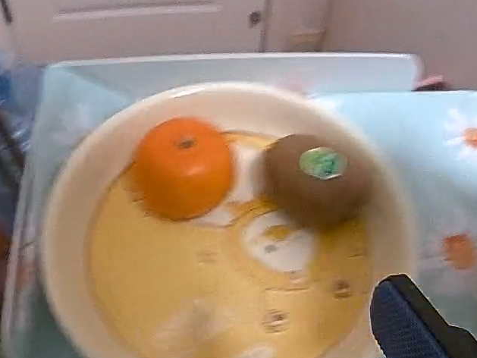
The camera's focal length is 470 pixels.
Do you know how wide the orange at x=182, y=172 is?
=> 5.5 centimetres
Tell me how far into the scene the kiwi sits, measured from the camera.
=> 24.3 centimetres
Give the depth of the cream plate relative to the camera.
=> 29.8 centimetres
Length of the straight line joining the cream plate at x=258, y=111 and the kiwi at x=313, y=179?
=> 7.1 centimetres
